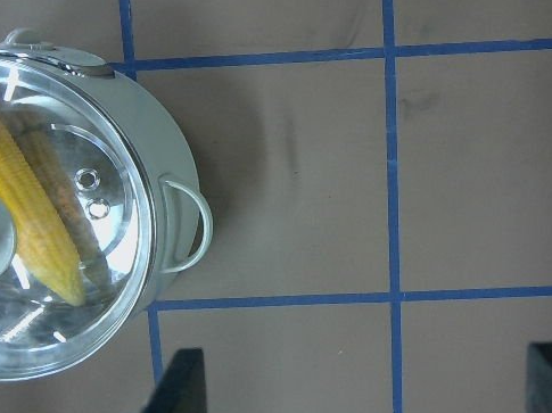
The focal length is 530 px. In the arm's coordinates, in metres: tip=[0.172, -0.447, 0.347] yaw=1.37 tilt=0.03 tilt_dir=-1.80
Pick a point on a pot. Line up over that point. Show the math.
Pot: at (166, 162)
Where the gripper would land: (348, 189)
Offset right in the image ~ -0.142 m
Offset up in the image ~ 0.037 m
Image right, in the arm's axes = (cos(yaw), sin(yaw)) = (cos(1.37), sin(1.37)) = (0.199, 0.980)
Image up, in the arm's axes = (-sin(yaw), cos(yaw)) = (-0.980, 0.199)
Move = offset right * image right + offset up * image up = -0.142 * (0.199, 0.980) + 0.037 * (-0.980, 0.199) = (-0.065, -0.132) m
Goal = tip + move = (0.172, -0.447) + (-0.065, -0.132) = (0.107, -0.579) m
Length of the move = sqrt((-0.065)**2 + (-0.132)**2) = 0.147 m
Already lined up (within 0.02 m)? 0.147 >= 0.02, so no
